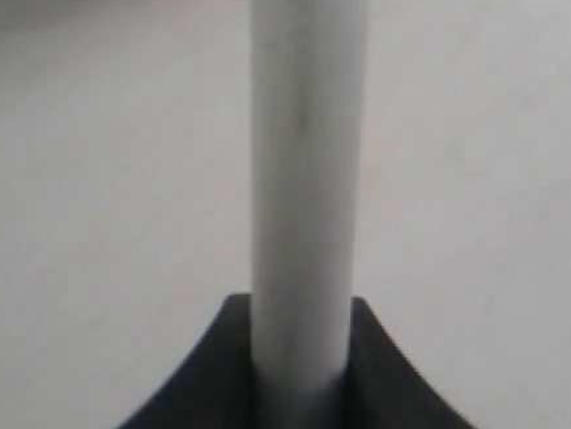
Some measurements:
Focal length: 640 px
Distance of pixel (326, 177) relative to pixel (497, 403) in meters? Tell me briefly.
Looks like 0.202 m.

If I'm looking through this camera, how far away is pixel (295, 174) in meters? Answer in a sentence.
Its depth is about 0.075 m.

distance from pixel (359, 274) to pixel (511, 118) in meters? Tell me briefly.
About 0.076 m.

